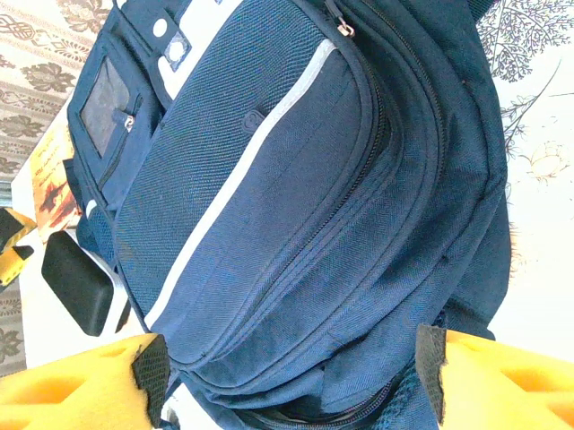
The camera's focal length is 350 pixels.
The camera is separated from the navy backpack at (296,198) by 167 millimeters.
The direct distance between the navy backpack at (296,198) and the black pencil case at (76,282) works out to 350 millimeters.
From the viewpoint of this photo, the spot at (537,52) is 184 millimeters away.
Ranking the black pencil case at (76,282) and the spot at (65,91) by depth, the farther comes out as the spot at (65,91).
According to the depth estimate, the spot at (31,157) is 629 millimeters from the camera.
